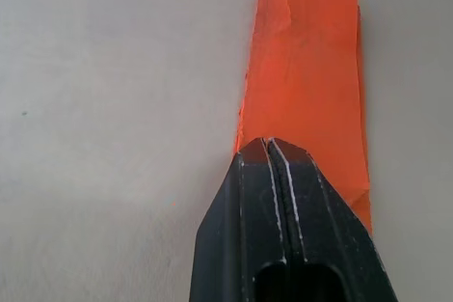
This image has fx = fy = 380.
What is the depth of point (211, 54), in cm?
13.3
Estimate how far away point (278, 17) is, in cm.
13.0
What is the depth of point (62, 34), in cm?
13.4
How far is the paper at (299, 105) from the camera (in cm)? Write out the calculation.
Actual size ~ 3.7 cm
Edge pixels: (241, 107), (363, 103)
Size in pixels = sqrt((363 - 241)**2 + (107 - 103)**2) = 122 px
Distance from the camera = focal length * actual size / size in pixels = 380 * 3.7 / 122 = 11.5 cm
